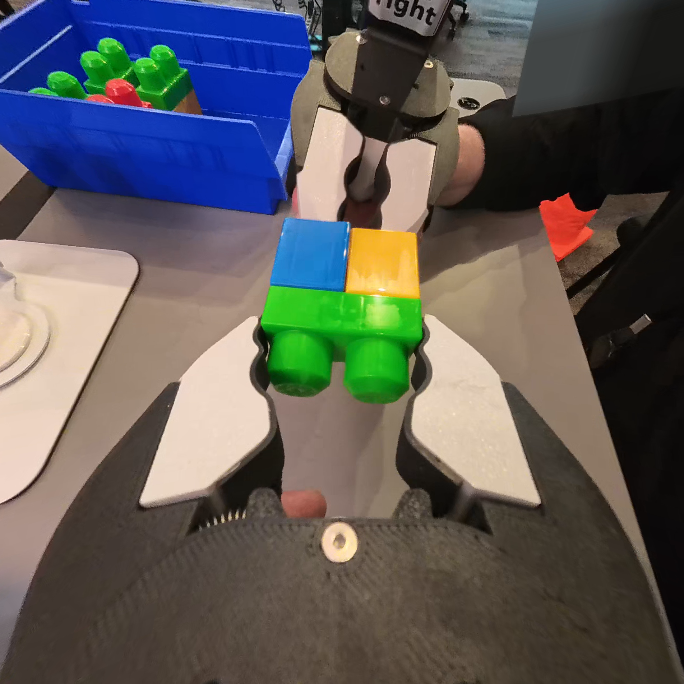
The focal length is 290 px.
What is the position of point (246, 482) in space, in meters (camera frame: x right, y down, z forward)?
(-0.022, 0.032, 0.067)

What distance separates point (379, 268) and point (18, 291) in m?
0.343

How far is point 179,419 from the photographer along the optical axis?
0.248 feet

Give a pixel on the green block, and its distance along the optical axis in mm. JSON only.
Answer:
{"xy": [342, 307], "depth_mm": 114}

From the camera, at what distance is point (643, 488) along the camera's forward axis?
0.714 ft

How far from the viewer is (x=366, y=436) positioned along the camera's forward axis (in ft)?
0.749

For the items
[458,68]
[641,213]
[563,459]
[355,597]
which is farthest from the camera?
[458,68]

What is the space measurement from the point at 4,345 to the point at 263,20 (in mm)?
419

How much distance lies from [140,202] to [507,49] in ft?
11.155

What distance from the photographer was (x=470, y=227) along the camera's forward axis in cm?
33.2

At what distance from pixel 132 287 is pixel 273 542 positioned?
0.309m

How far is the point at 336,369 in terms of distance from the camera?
0.253m

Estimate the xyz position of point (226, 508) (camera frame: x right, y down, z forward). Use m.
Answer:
(-0.026, 0.037, 0.065)

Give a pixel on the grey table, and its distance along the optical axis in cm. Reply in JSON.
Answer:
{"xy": [206, 264], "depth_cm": 29.3}

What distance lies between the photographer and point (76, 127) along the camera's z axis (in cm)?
25.4

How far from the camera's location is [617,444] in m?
0.239

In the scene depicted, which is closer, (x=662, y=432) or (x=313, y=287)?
(x=313, y=287)

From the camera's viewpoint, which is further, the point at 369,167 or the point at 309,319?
the point at 369,167

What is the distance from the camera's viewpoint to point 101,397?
231mm
